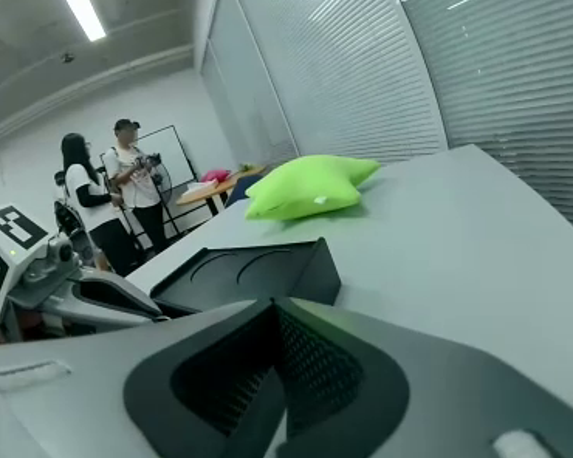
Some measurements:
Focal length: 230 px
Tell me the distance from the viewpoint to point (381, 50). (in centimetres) 67.0 centimetres
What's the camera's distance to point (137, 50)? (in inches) 95.6 inches
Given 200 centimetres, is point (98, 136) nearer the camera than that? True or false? False
